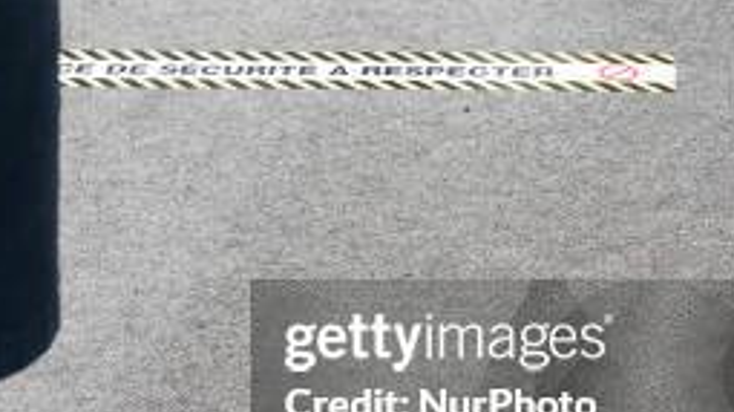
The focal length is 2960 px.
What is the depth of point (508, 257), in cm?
355.5
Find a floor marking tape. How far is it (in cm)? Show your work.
Location: (367, 70)
Opposite edges: (61, 70), (672, 70)
Size in pixels = 672 − 61 = 611 px
Physical size ≈ 81.1 cm
Depth = focal length × physical size / size in pixels = 2960 × 81.1 / 611 = 392.9 cm
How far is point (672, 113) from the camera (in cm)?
380.6
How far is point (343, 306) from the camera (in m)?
3.490
